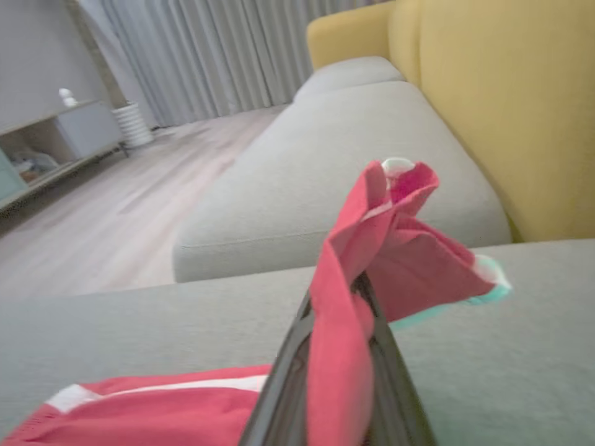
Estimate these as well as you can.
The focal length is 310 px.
At what distance from the camera does point (21, 284) appear? Give it in inches. A rough figure will do.

Depth: 52 inches.

Report the point-to-point distance between point (21, 284) and point (6, 146). Give it in inches. A rough figure will do.

About 58 inches apart.

Roughly how far is point (539, 310) from point (103, 424) in the actual scene? Give it in inches. A rough figure will do.

They're about 11 inches apart.

For point (179, 106) and point (103, 424), whose distance to the camera is larger?

Point (179, 106) sits farther back.

Is point (483, 230) more than 7 inches from where the picture was taken? Answer yes or no.

Yes

